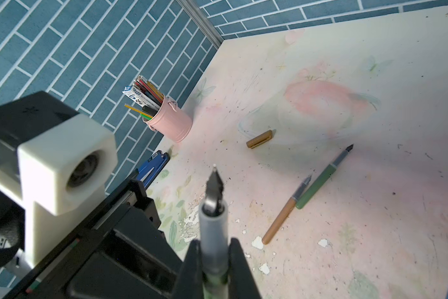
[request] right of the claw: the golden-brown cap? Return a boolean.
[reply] true
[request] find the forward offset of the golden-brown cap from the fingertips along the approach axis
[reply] 325 mm
